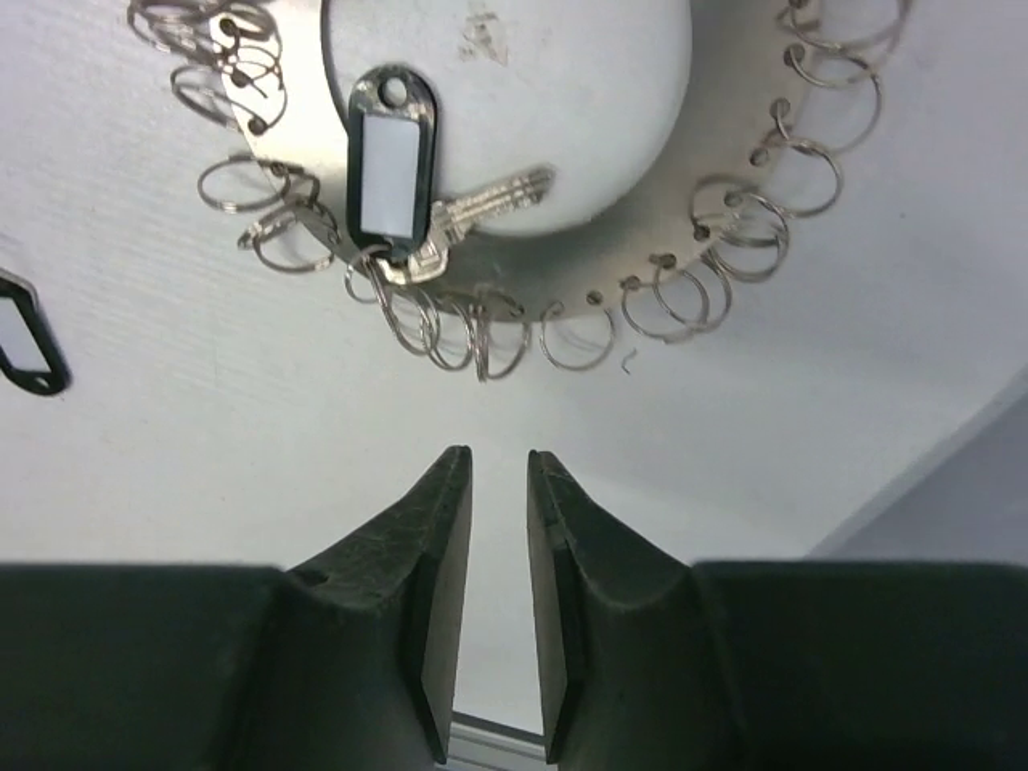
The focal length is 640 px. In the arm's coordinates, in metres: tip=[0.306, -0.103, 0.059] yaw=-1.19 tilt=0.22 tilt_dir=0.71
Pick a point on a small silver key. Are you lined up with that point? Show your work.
Small silver key: pixel (522, 191)
Where the gripper would land: (513, 335)
Error right in the image ≈ 0.002 m
Error up in the image ≈ 0.045 m
Image right, in the arm's axes = (cos(yaw), sin(yaw)) = (cos(-1.19), sin(-1.19)) = (0.372, -0.928)
Image up, in the arm's axes = (-sin(yaw), cos(yaw)) = (0.928, 0.372)
Move = error right × image right + error up × image up = 0.002 × (0.372, -0.928) + 0.045 × (0.928, 0.372) = (0.043, 0.015) m
Goal = tip + move = (0.306, -0.103) + (0.043, 0.015) = (0.349, -0.088) m
Distance to move = √(0.043² + 0.015²) = 0.046 m
Lined up (within 0.02 m)? 0.046 ≥ 0.02, so no
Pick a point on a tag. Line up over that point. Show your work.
Tag: pixel (391, 100)
Where the gripper would land: (513, 335)
Error right in the image ≈ -0.030 m
Error up in the image ≈ 0.067 m
Image right, in the arm's axes = (cos(yaw), sin(yaw)) = (cos(-1.19), sin(-1.19)) = (0.372, -0.928)
Image up, in the arm's axes = (-sin(yaw), cos(yaw)) = (0.928, 0.372)
Move = error right × image right + error up × image up = -0.030 × (0.372, -0.928) + 0.067 × (0.928, 0.372) = (0.051, 0.053) m
Goal = tip + move = (0.306, -0.103) + (0.051, 0.053) = (0.357, -0.050) m
Distance to move = √(0.051² + 0.053²) = 0.074 m
Lined up before the move (within 0.02 m)? 0.074 ≥ 0.02, so no
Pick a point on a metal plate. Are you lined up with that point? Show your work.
Metal plate: pixel (580, 265)
Where the gripper would land: (513, 335)
Error right in the image ≈ 0.019 m
Error up in the image ≈ 0.025 m
Image right, in the arm's axes = (cos(yaw), sin(yaw)) = (cos(-1.19), sin(-1.19)) = (0.372, -0.928)
Image up, in the arm's axes = (-sin(yaw), cos(yaw)) = (0.928, 0.372)
Move = error right × image right + error up × image up = 0.019 × (0.372, -0.928) + 0.025 × (0.928, 0.372) = (0.030, -0.008) m
Goal = tip + move = (0.306, -0.103) + (0.030, -0.008) = (0.336, -0.111) m
Distance to move = √(0.030² + (-0.008)²) = 0.031 m
Lined up (within 0.02 m)? 0.031 ≥ 0.02, so no
